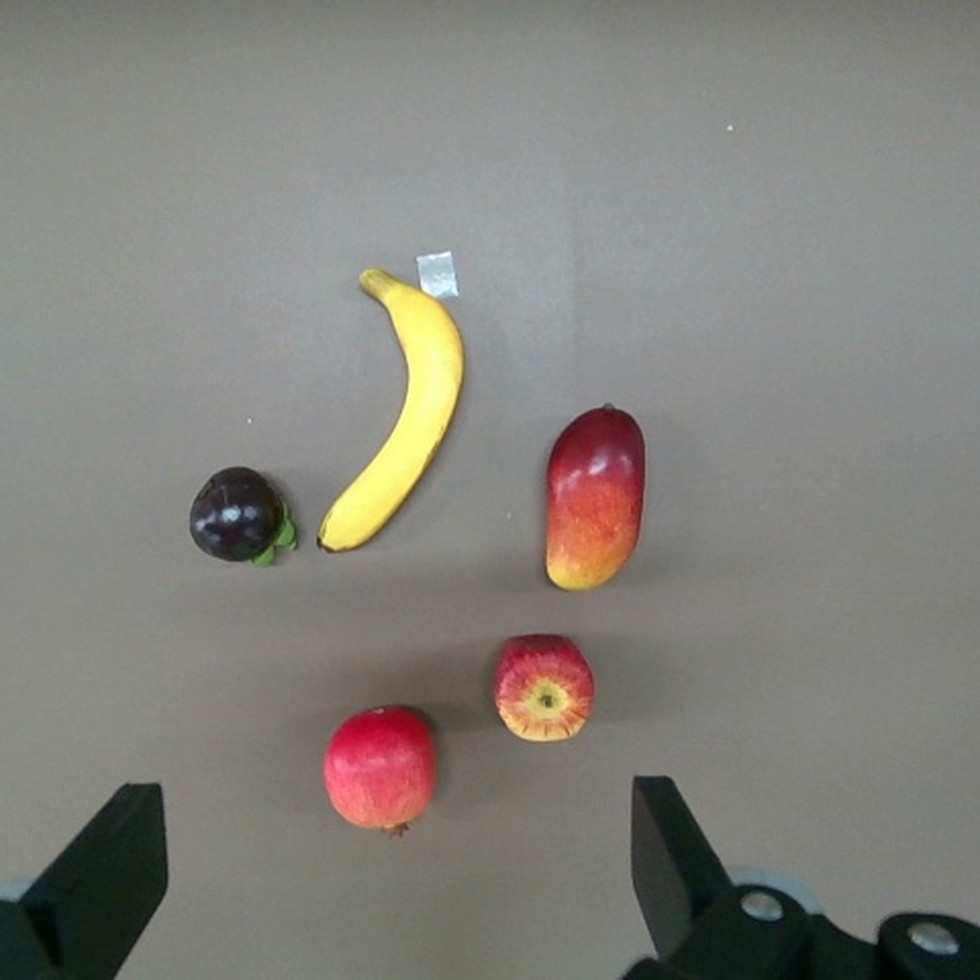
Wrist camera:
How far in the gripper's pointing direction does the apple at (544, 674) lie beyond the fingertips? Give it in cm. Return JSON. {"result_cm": 34}
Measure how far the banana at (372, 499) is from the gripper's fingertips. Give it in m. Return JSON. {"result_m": 0.37}
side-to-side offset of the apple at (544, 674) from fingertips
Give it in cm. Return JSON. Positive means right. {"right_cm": 7}
